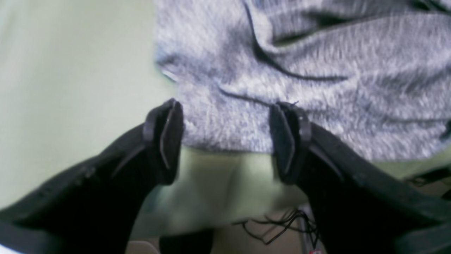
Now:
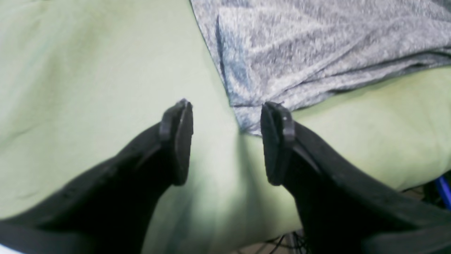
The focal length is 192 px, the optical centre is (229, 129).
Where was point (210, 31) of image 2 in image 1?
out of view
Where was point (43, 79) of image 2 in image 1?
out of view
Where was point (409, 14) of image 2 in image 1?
out of view
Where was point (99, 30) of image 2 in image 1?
out of view
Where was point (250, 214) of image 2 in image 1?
[200, 193]
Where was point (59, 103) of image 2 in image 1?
out of view
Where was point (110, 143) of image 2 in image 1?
[43, 98]
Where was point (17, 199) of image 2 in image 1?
out of view
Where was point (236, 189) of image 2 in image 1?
[186, 161]
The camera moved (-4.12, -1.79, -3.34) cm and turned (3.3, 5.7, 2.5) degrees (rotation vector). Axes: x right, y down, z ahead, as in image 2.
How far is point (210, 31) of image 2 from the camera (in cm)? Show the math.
Same point in image 1: out of view, so can't triangulate
Estimated depth ≈ 16.5 cm
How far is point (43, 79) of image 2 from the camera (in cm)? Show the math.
Same point in image 1: out of view, so can't triangulate
Estimated depth ≈ 14.5 cm
